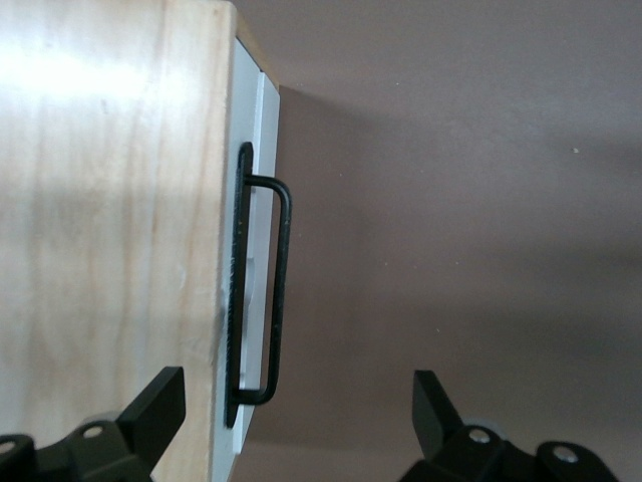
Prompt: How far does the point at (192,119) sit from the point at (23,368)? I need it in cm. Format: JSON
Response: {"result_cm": 17.6}

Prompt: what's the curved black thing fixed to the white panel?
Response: a pull handle

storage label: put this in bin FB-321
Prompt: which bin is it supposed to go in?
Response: bin FB-321

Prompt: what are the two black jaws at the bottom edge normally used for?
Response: they're used for gripping and holding things.

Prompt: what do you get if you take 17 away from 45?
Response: 28

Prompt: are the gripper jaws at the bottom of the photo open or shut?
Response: open

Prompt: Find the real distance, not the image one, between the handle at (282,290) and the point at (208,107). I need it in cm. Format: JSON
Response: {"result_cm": 13.3}

